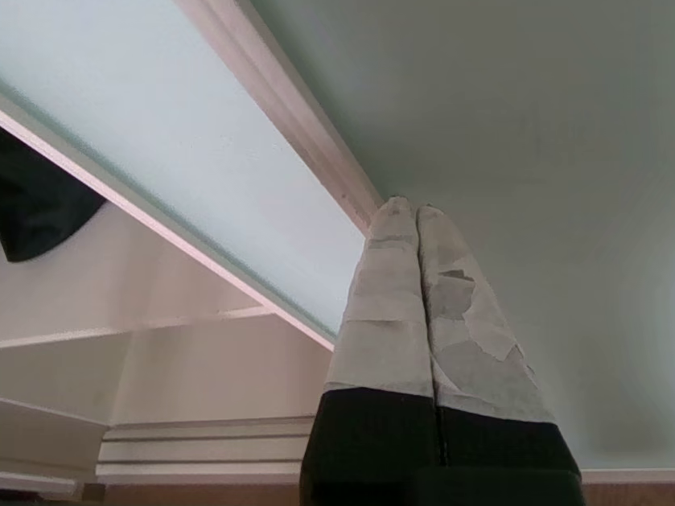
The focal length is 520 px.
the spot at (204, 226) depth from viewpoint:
25cm.
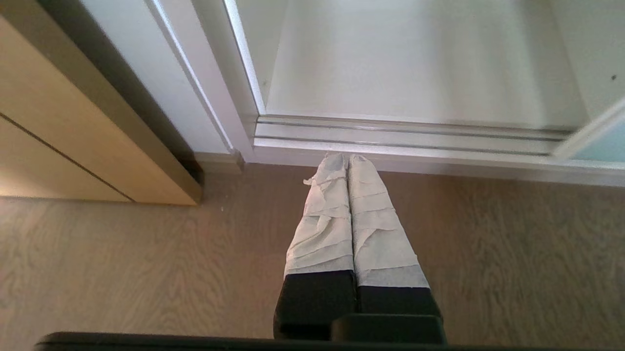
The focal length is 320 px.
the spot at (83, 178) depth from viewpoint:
62cm.
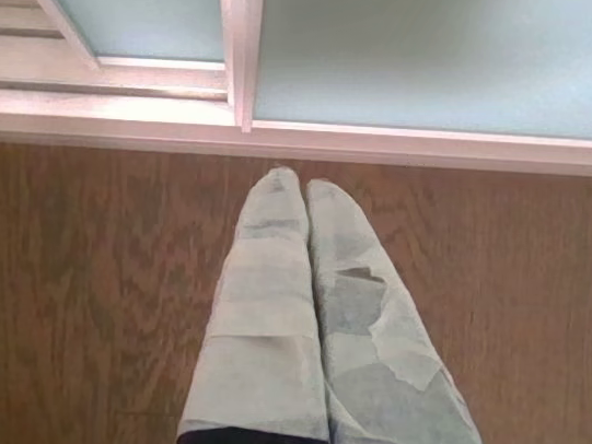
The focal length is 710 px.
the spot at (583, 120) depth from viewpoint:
53cm.
